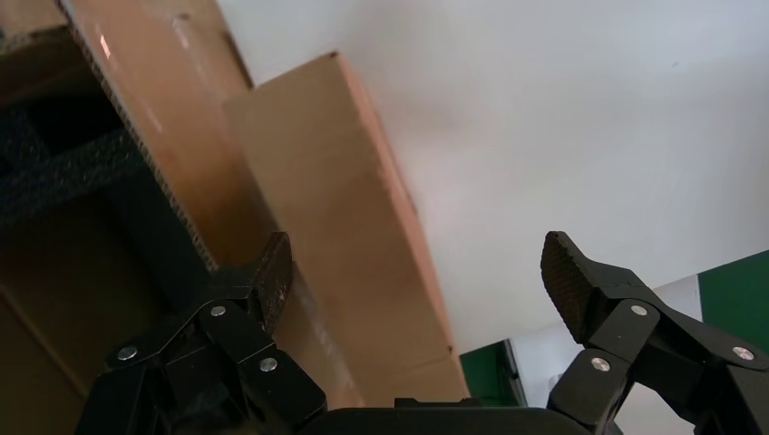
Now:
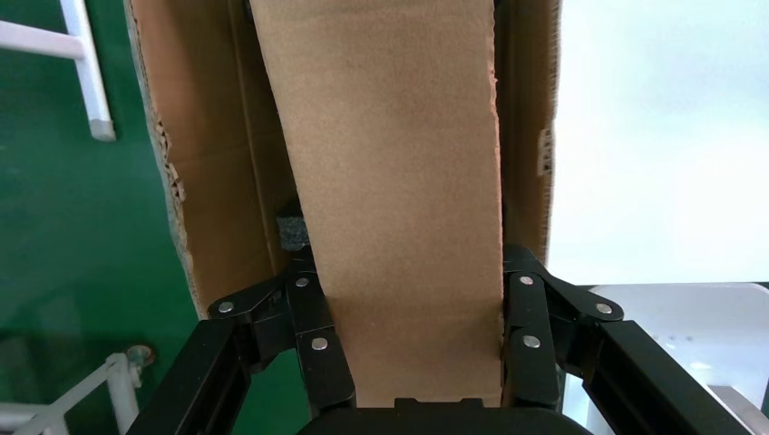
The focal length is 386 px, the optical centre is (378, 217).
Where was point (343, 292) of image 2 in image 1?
moved
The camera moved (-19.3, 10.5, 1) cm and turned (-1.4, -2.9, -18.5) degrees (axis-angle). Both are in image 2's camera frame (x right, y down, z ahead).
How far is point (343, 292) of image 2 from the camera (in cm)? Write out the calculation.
Same point in image 1: it moved, so can't triangulate
Estimated depth ≈ 11.7 cm
